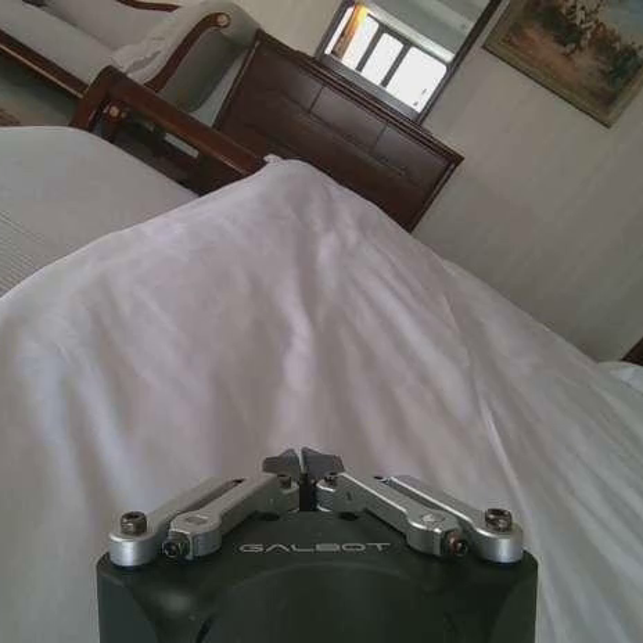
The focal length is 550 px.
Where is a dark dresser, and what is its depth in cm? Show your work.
Position in the image: (288, 107)
Endpoints: (237, 80), (440, 189)
Apparent span = √((440 - 237)² + (189 - 80)²) = 230 px
Physical span ≈ 114.1 cm
Distance = focal length · physical span / apparent span = 550 · 114.1 / 230 = 272.8 cm
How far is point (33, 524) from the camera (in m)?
0.194
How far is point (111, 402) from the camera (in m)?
0.272
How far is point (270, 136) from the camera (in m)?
2.756
